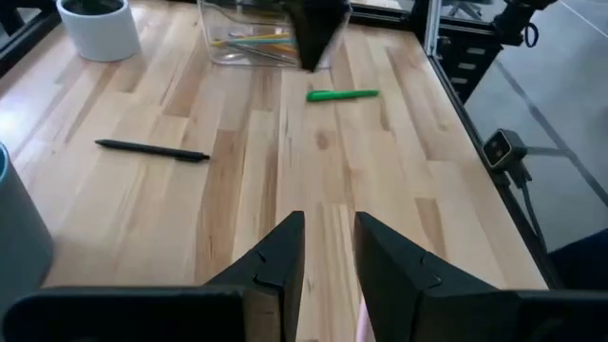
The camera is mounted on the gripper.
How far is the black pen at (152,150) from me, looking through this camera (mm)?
397
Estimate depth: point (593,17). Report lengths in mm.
3535
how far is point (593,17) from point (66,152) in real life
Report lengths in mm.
5119
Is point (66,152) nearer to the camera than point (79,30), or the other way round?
point (66,152)
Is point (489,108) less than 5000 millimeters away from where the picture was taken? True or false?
true
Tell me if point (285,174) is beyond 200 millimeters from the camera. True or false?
true
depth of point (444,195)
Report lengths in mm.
424
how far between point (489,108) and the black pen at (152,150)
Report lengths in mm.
2452
